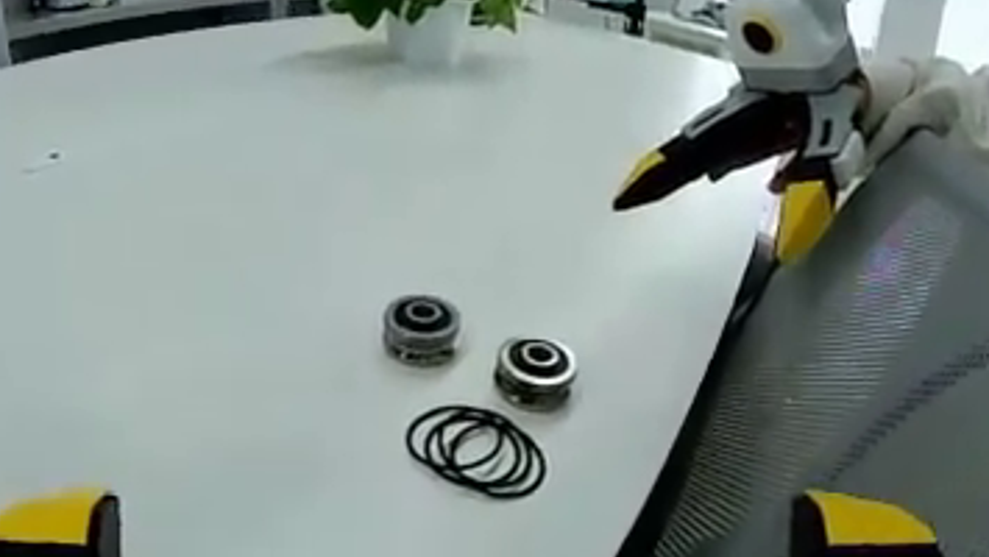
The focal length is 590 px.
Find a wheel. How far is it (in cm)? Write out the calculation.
Position in the image: (422, 330)
Edge pixels: (385, 330), (461, 330)
Size in pixels = 461 − 385 = 76 px
Physical size ≈ 4.0 cm
Depth = focal length × physical size / size in pixels = 590 × 4.0 / 76 = 31.1 cm
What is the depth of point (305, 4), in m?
2.737
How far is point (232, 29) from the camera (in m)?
1.181
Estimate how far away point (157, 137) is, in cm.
56.0
